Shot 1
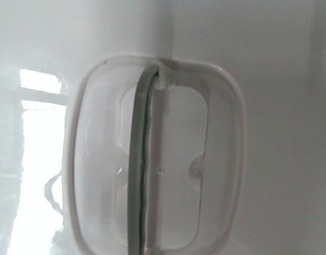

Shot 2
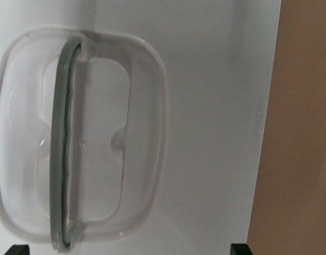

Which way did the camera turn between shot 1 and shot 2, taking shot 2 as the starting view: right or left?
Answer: left
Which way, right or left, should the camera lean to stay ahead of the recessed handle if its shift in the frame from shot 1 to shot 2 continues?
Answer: left
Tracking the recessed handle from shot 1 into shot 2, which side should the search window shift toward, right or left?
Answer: left
